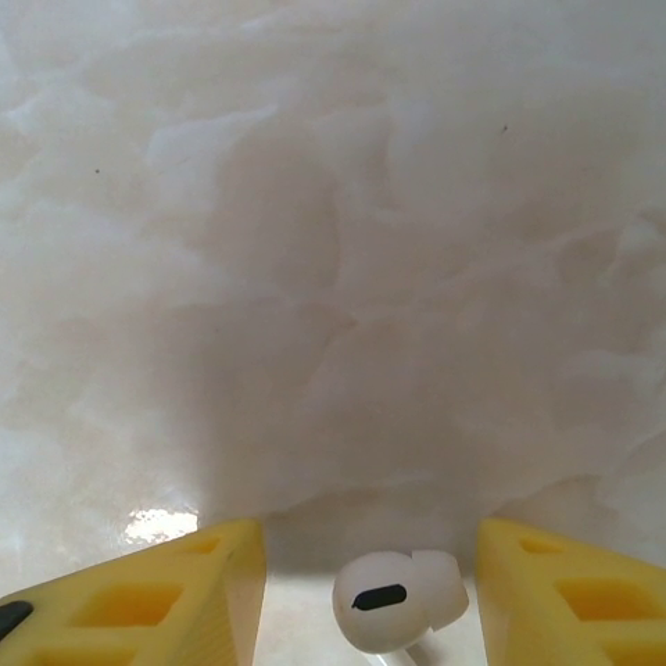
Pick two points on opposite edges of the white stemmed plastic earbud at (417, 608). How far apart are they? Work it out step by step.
True size ≈ 2.3 cm
Endpoints: (333, 608), (466, 608)
Size in pixels = 466 - 333 = 133 px
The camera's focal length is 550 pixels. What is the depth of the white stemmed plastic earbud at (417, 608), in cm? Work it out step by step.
Distance from the camera = focal length × true size / size in pixels = 550 × 2.3 / 133 = 9.5 cm
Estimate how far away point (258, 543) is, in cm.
9.0
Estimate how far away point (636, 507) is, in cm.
9.2
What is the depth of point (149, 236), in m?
0.09
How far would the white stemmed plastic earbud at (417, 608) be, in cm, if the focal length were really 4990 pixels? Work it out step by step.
Distance from the camera = focal length × true size / size in pixels = 4990 × 2.3 / 133 = 86.3 cm
